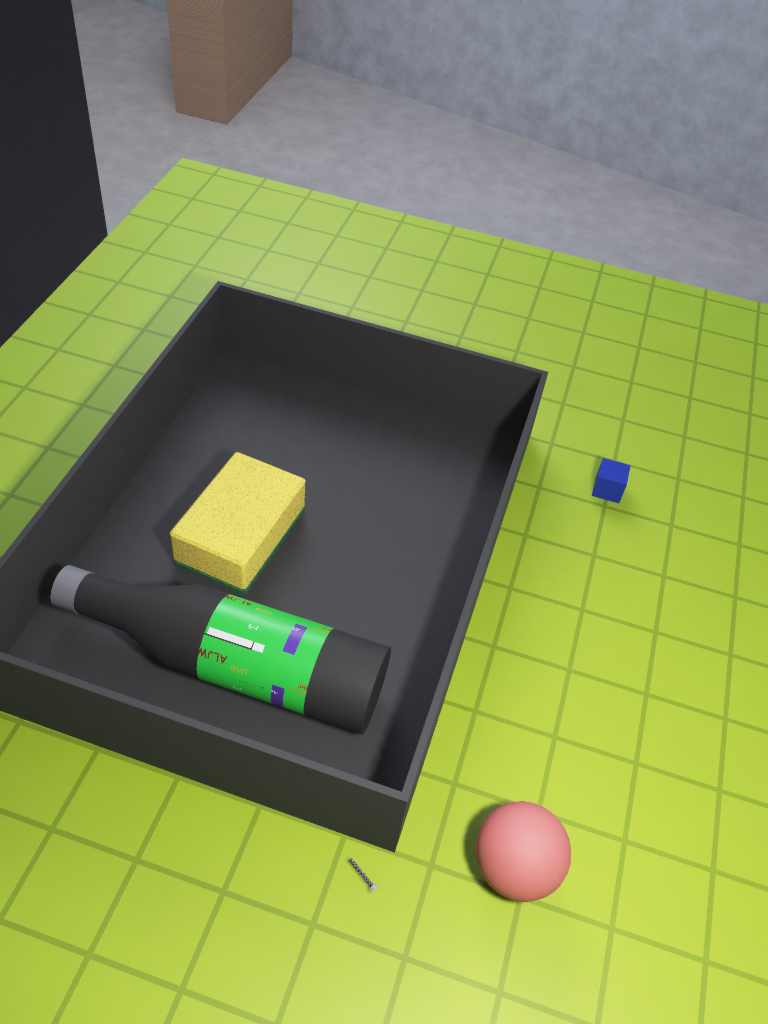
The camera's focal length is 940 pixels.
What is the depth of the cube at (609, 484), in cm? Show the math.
Real size ≈ 3.4 cm
Edges: (605, 499), (616, 461)
Size in pixels = √((616 - 605)² + (499 - 461)²) = 40 px
Distance = focal length × real size / size in pixels = 940 × 3.4 / 40 = 79.9 cm
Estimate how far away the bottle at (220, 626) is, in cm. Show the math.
Real size ≈ 5.8 cm
Edges: (202, 679), (231, 595)
Size in pixels = √((231 - 202)² + (679 - 595)²) = 89 px
Distance = focal length × real size / size in pixels = 940 × 5.8 / 89 = 61.3 cm
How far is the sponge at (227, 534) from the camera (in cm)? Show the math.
Real size ≈ 10.2 cm
Edges: (199, 575), (275, 467)
Size in pixels = √((275 - 199)² + (575 - 467)²) = 132 px
Distance = focal length × real size / size in pixels = 940 × 10.2 / 132 = 72.6 cm
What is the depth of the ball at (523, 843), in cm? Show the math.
Real size ≈ 5.5 cm
Edges: (523, 801), (523, 901)
Size in pixels = 901 - 801 = 100 px
Distance = focal length × real size / size in pixels = 940 × 5.5 / 100 = 51.7 cm
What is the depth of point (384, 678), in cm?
64.8
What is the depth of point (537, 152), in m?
2.979
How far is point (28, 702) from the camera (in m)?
0.599
